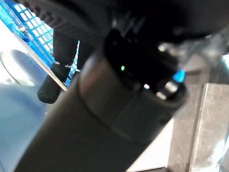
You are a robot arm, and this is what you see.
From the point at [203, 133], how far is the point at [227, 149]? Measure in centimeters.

15.3 centimeters

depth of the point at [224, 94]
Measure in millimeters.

536 millimeters

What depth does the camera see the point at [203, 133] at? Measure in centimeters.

53.4 centimeters

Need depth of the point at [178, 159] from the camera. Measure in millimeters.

610 millimeters

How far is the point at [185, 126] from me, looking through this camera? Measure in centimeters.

58.9 centimeters

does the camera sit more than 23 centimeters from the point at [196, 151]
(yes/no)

Yes

